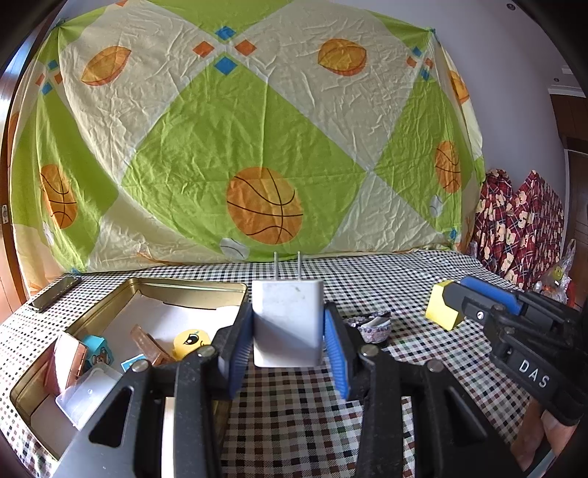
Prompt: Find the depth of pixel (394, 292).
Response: around 0.364 metres

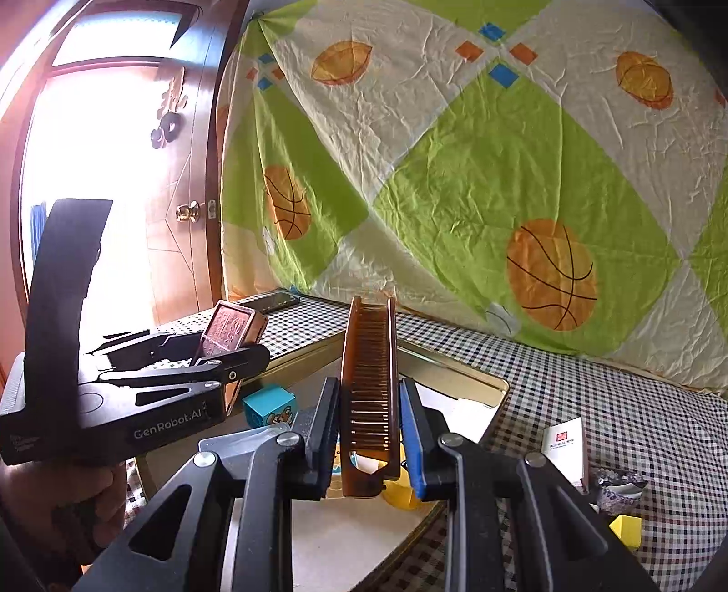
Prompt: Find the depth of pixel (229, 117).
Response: around 0.518 metres

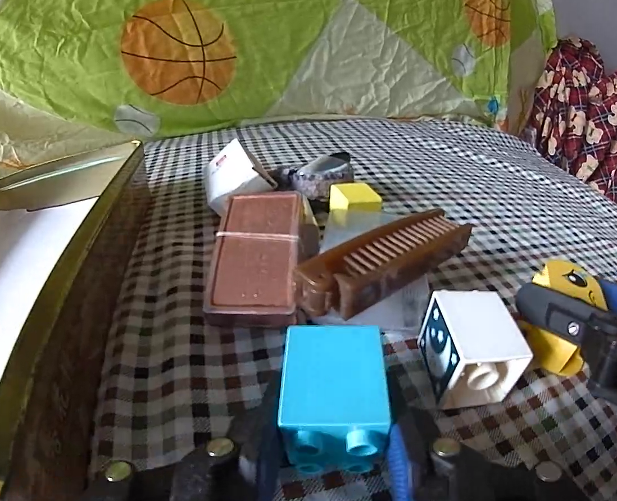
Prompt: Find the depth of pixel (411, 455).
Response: around 0.068 metres

